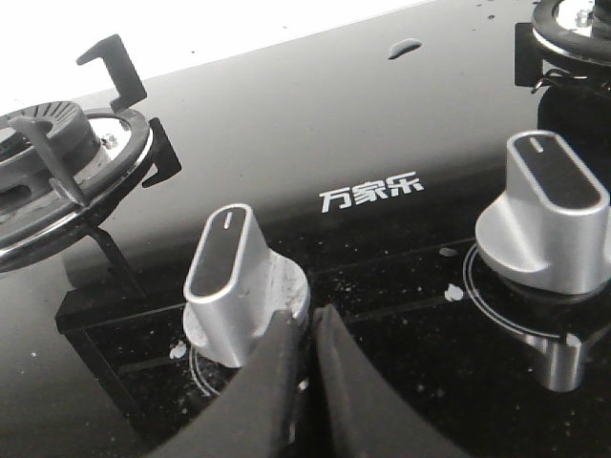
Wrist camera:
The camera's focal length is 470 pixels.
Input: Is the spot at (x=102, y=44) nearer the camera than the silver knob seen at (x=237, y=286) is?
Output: No.
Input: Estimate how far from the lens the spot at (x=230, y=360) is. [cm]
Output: Approx. 14.1 cm.
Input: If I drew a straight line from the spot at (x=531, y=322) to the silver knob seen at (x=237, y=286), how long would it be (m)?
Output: Approx. 0.089 m.
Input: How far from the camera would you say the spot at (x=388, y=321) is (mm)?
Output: Approx. 158 mm.
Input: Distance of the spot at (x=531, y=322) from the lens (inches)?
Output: Approx. 5.6 in.
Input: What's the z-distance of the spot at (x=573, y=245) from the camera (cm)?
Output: Approx. 12.2 cm.
